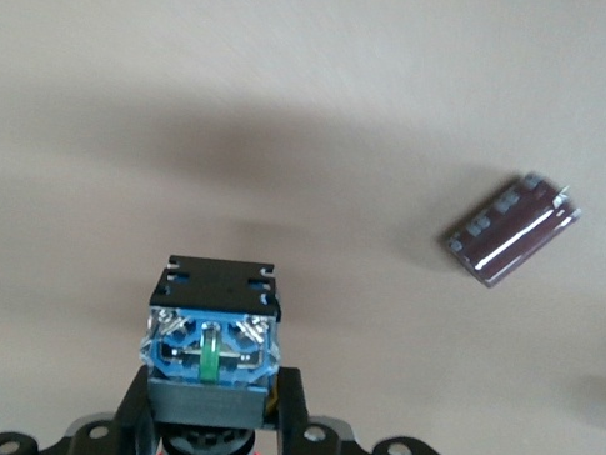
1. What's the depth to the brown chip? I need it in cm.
21.9 cm
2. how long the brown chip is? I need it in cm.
5.4 cm
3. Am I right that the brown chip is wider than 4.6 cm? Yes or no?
No
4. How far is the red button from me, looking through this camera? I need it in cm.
13.2 cm
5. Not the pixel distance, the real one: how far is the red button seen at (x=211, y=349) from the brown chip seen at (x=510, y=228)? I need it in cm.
15.8 cm
